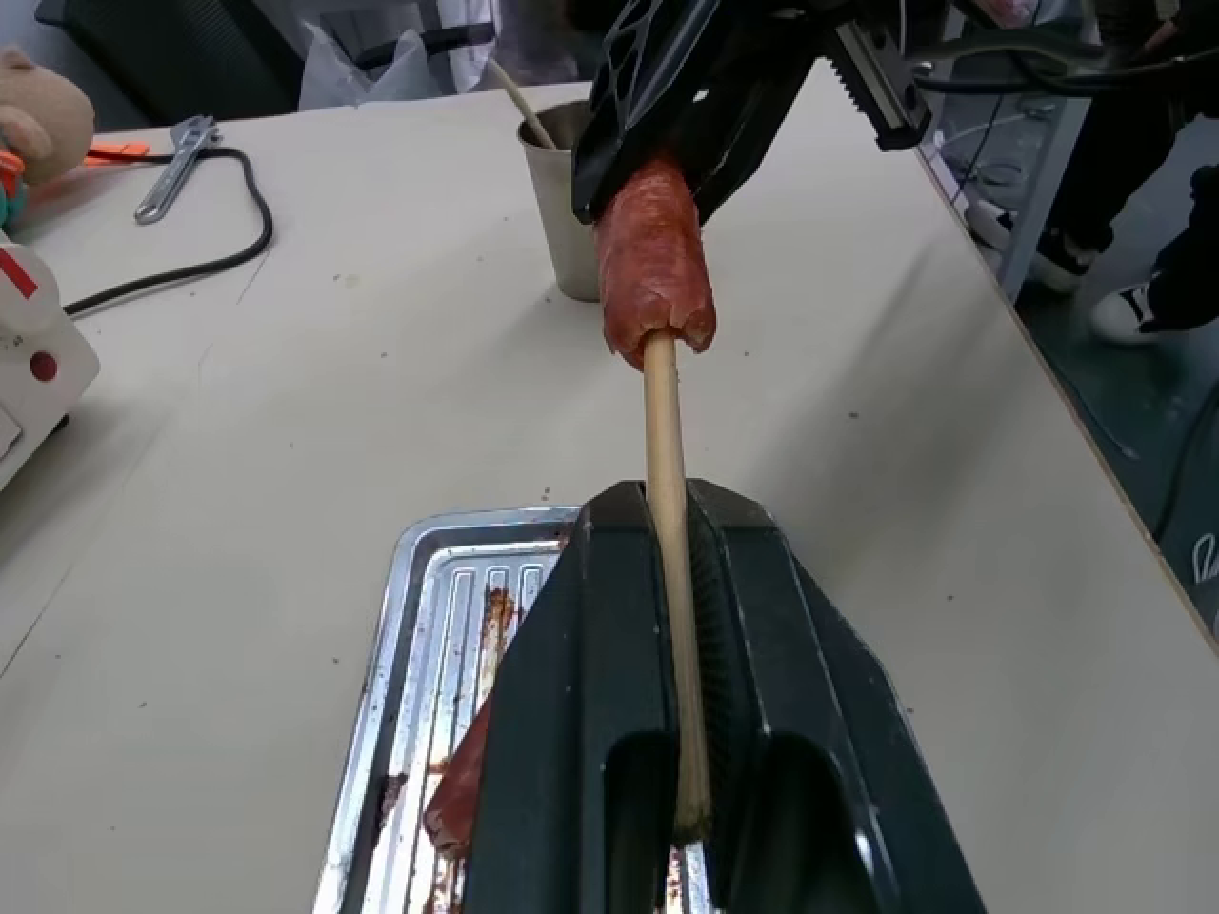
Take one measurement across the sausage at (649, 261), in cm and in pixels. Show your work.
Actual span ≈ 1.8 cm
Opposite edges: (601, 270), (702, 252)
Span in the image = √((702 - 601)² + (270 - 252)²) = 103 px
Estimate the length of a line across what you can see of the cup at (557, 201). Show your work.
Actual span ≈ 9.2 cm
Opposite edges: (553, 106), (562, 293)
Span in the image = √((562 - 553)² + (293 - 106)²) = 187 px
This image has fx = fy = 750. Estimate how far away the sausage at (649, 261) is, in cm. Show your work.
Depth = focal length × actual span / span in the image = 750 × 1.8 / 103 = 13.1 cm
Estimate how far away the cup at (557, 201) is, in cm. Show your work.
Depth = focal length × actual span / span in the image = 750 × 9.2 / 187 = 36.9 cm
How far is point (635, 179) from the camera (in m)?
0.15
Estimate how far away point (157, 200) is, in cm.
53.4
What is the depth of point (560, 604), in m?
0.07
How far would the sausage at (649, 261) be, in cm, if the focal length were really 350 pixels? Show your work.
Depth = focal length × actual span / span in the image = 350 × 1.8 / 103 = 6.1 cm
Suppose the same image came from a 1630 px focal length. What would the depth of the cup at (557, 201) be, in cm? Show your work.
Depth = focal length × actual span / span in the image = 1630 × 9.2 / 187 = 80.2 cm
